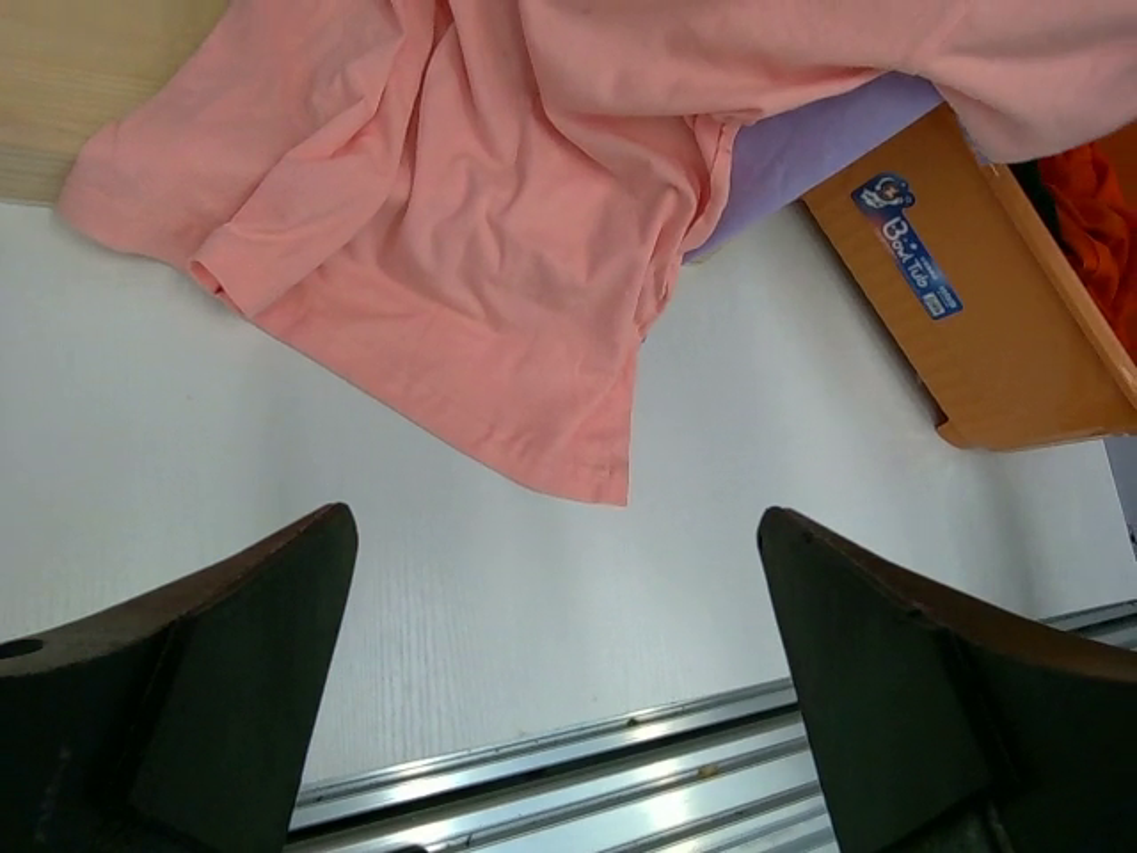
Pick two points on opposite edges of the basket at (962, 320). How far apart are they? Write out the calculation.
True size ≈ 14.6 cm
Edge pixels: (905, 355), (1062, 253)
Apparent size = sqrt((1062 - 905)^2 + (355 - 253)^2) = 187 px
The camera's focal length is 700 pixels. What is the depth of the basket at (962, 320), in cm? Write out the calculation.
Depth = focal length * true size / apparent size = 700 * 14.6 / 187 = 54.7 cm
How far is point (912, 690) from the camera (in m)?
0.085
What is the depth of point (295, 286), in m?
0.385
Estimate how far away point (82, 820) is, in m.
0.067
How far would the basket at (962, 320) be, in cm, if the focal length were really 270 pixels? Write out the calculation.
Depth = focal length * true size / apparent size = 270 * 14.6 / 187 = 21.1 cm
